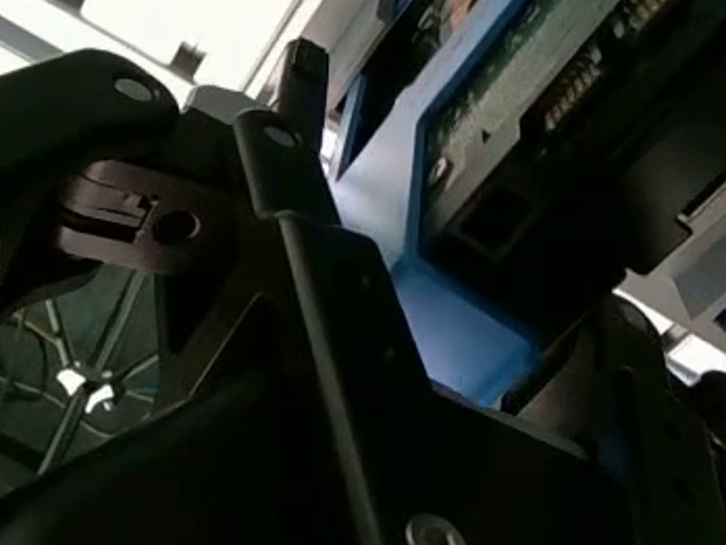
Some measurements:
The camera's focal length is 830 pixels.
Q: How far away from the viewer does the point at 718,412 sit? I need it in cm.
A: 11.6
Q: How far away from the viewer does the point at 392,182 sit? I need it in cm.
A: 12.8
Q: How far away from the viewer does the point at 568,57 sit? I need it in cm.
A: 9.5
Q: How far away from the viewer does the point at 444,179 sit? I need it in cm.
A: 11.1
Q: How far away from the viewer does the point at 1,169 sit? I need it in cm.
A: 8.4
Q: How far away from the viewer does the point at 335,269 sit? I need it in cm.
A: 9.1
